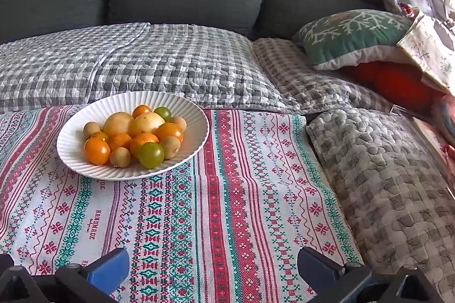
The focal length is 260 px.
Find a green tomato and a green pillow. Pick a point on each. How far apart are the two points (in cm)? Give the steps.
Green tomato: pixel (152, 154), depth ≈ 28.4 cm
Green pillow: pixel (354, 37), depth ≈ 42.2 cm
Gap across the image ≈ 46.1 cm
Depth gap = 42.2 − 28.4 = 13.8 cm
Distance = √(gap across the image² + depth gap²) = √(46.1² + 13.8²) = 48.1 cm
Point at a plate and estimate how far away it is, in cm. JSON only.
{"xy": [70, 143], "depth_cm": 31.8}
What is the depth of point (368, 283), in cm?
7.3
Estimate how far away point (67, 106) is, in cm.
41.7
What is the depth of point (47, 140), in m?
0.359
